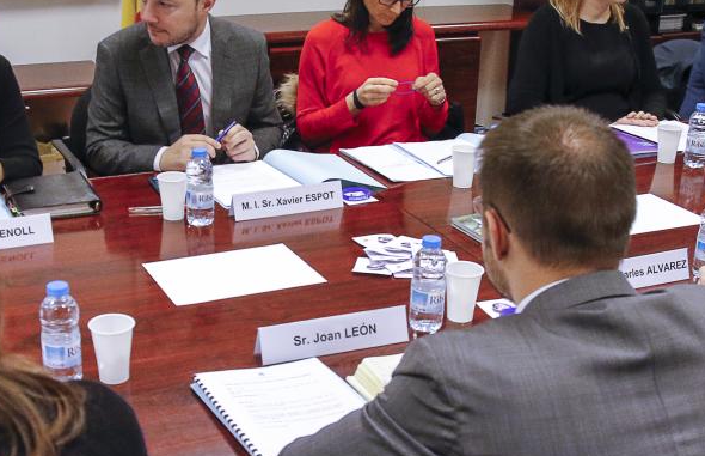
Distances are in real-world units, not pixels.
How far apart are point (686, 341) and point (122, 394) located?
863 mm

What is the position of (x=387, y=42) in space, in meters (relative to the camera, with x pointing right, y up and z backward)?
(0.12, 0.61, -3.38)

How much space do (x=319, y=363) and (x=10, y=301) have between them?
2.04 ft

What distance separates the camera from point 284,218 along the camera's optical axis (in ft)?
7.96

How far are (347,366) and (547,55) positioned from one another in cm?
217

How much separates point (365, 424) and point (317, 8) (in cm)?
391

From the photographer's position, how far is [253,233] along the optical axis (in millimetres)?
2319

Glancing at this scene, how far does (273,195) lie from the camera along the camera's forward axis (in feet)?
7.97

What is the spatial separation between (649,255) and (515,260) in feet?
2.87

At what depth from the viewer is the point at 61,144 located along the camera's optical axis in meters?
3.09

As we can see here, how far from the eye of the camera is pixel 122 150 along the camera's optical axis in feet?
9.57

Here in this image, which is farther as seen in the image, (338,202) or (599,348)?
(338,202)

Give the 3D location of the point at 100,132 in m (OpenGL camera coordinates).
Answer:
(-0.73, 0.28, -3.00)

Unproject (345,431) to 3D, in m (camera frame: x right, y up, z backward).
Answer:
(-0.01, -0.25, -1.27)

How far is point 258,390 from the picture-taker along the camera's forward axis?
63.9 inches

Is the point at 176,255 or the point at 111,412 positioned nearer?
the point at 111,412

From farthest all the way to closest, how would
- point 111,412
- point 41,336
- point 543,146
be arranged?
1. point 41,336
2. point 543,146
3. point 111,412

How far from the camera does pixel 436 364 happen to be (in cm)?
118

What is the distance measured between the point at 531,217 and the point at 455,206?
1215 mm

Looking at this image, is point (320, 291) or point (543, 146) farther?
point (320, 291)

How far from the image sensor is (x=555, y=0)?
3627 millimetres

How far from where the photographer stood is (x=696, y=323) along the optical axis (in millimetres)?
1259

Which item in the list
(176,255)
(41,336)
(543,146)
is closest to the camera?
(543,146)
